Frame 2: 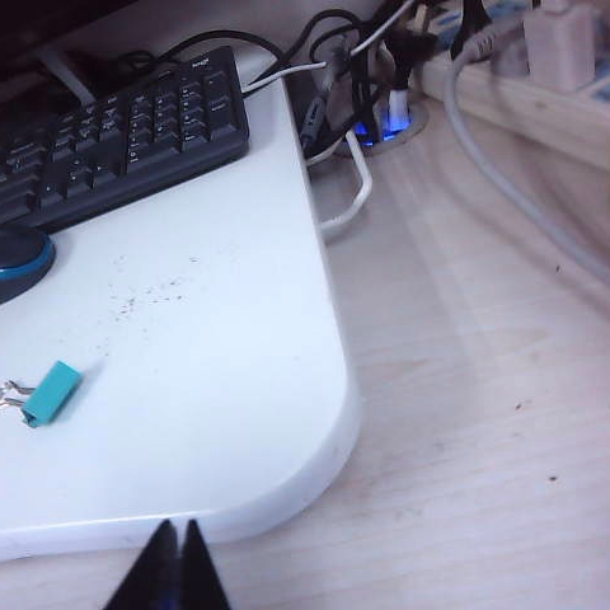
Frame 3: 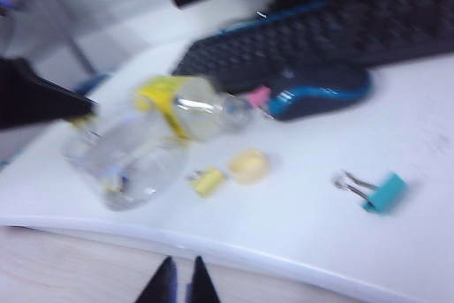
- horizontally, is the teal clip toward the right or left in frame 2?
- Left.
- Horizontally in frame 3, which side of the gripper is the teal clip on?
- Right.
